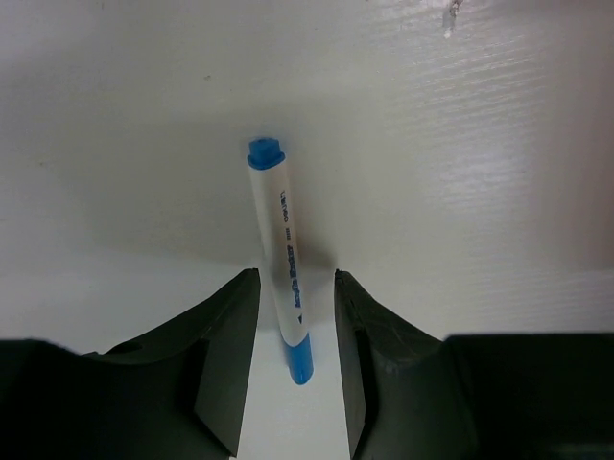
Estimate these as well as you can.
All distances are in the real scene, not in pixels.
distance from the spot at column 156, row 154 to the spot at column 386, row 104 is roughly 8.0 cm
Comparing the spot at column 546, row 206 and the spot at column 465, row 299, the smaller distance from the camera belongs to the spot at column 546, row 206.
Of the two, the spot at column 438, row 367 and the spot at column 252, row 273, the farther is the spot at column 252, row 273.
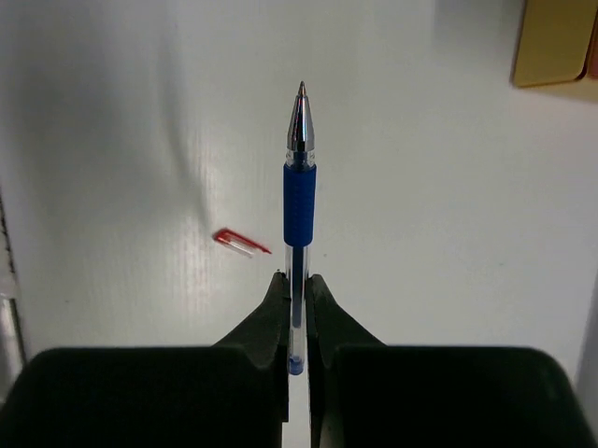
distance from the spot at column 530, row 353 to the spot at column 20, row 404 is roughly 4.7 cm
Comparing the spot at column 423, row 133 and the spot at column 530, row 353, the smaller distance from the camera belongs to the spot at column 530, row 353.
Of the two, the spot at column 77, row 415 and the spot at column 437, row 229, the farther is the spot at column 437, row 229.
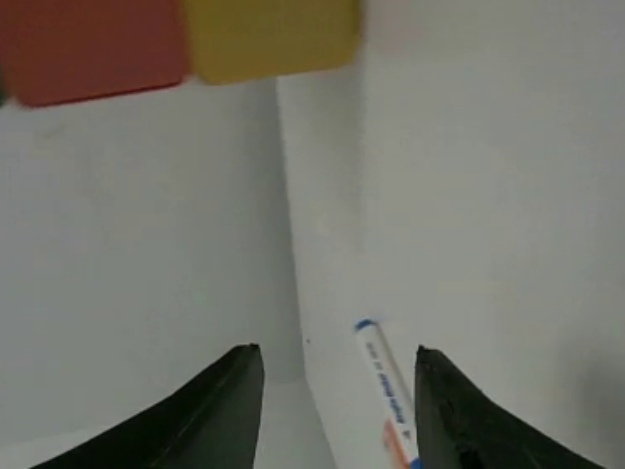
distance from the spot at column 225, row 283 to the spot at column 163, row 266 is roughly 7.1 cm
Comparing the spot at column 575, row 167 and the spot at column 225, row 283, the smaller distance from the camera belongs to the spot at column 575, row 167.
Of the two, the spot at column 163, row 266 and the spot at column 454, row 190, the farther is the spot at column 163, row 266.
